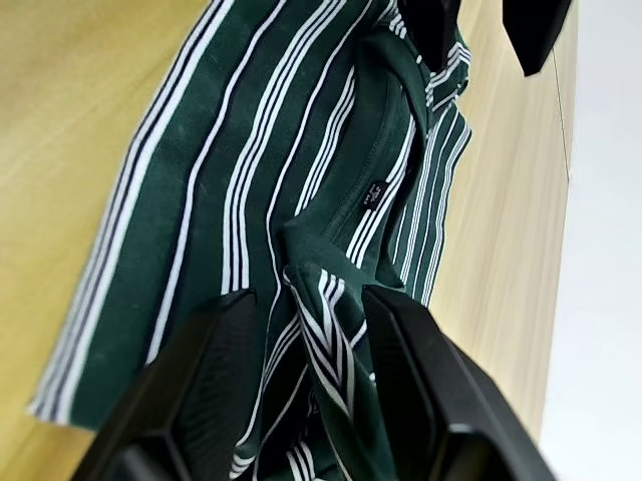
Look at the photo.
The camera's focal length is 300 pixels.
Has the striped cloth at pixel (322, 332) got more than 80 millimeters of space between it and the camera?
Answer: yes
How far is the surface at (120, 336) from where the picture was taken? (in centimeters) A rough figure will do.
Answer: 9 centimeters
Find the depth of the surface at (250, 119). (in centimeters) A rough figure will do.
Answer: 12 centimeters
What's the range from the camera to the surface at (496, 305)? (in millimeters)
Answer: 361 millimeters
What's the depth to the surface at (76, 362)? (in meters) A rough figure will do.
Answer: 0.09 meters
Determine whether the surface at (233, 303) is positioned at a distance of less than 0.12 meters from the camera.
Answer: yes
